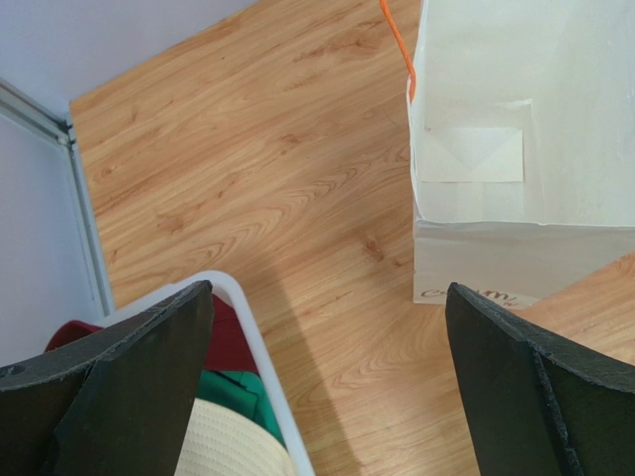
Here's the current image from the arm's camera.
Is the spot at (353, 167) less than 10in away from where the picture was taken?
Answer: no
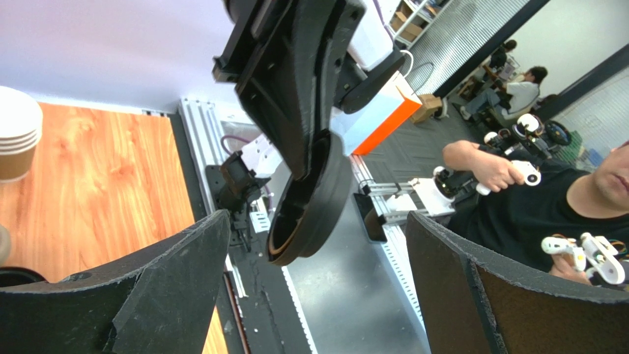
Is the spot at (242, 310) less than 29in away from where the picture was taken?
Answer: yes
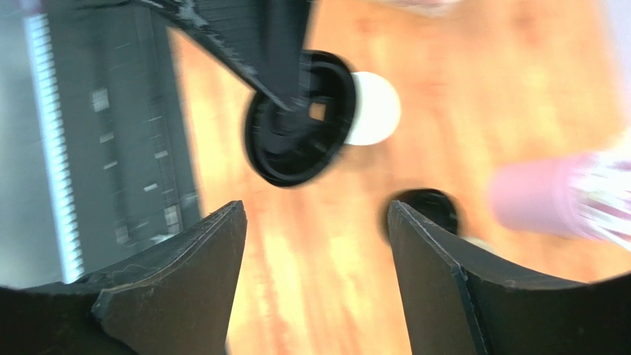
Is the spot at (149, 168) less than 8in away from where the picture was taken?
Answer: no
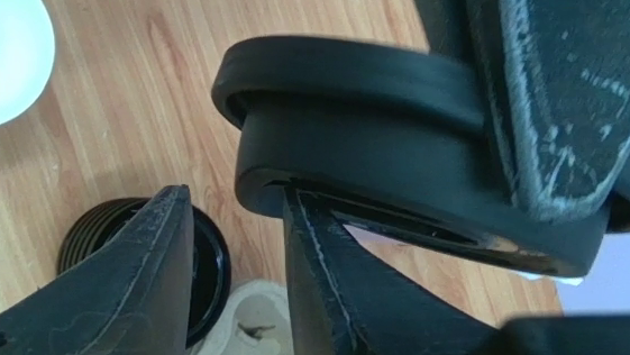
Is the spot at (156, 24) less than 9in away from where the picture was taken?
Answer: no
